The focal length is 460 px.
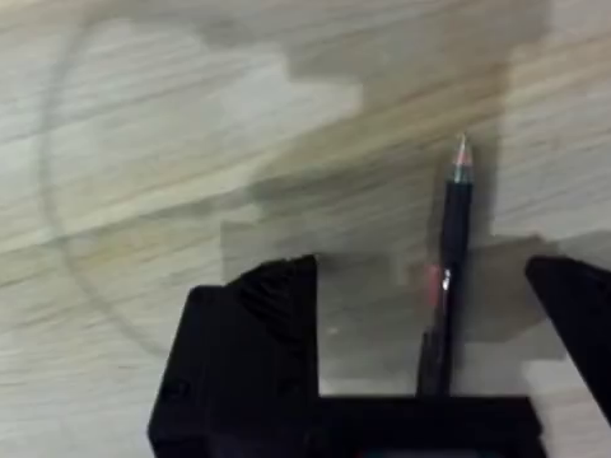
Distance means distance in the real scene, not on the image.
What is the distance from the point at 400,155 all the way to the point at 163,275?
4.75 inches

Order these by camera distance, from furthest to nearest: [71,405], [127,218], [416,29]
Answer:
[71,405]
[127,218]
[416,29]

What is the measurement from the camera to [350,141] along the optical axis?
0.195 metres

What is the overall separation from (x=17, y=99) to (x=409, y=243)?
0.587ft

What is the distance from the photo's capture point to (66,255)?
8.60 inches

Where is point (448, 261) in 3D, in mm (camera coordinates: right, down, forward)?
(62, 14, 197)

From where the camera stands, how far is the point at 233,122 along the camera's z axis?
0.196m

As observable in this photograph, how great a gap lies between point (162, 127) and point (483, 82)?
13.4 cm

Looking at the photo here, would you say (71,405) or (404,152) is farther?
(71,405)

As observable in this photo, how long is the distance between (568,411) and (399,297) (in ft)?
0.346

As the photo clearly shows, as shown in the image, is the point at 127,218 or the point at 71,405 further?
the point at 71,405

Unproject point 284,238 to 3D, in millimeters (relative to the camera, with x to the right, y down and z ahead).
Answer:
(-9, 4, 209)

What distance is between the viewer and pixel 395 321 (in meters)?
0.217

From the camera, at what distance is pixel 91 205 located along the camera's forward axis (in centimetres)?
21.1

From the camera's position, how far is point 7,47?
0.194 m

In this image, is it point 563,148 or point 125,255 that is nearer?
point 563,148

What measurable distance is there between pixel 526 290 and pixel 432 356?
0.172 ft

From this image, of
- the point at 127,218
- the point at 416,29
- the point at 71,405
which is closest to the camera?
the point at 416,29

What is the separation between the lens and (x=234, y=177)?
7.98 inches

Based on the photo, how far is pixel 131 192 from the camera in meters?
0.208

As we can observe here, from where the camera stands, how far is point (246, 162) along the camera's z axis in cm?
20.0

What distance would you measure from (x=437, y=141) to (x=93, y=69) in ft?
0.476

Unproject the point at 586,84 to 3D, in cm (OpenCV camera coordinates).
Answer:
(11.2, -5.8, 18.2)
